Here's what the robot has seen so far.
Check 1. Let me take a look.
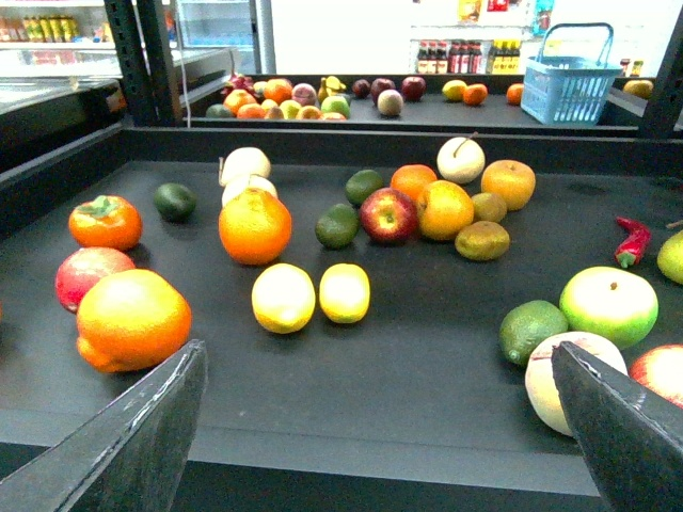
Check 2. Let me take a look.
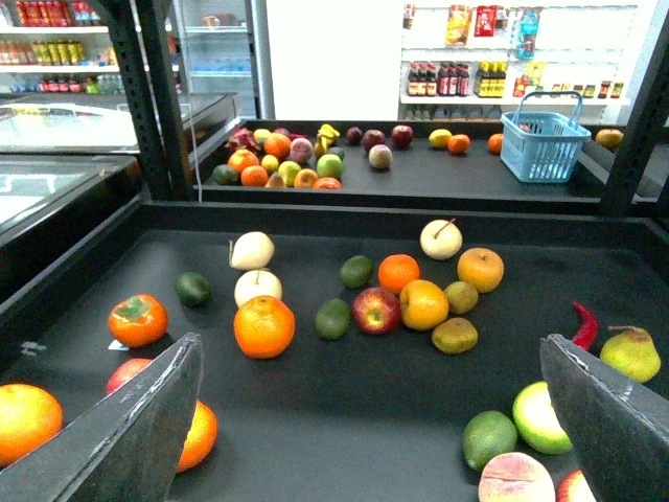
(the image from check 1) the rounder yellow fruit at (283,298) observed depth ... 45 centimetres.
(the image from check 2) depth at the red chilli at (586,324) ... 68 centimetres.
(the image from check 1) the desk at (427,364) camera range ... 43 centimetres.
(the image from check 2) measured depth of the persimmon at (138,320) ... 66 centimetres.
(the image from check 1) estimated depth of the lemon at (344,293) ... 47 centimetres.
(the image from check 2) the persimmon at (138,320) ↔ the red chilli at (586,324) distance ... 73 centimetres.
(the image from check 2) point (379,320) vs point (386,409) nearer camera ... Point (386,409).
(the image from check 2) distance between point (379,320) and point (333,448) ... 22 centimetres.
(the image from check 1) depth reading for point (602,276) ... 43 centimetres.
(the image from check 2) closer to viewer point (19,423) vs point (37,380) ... Point (19,423).
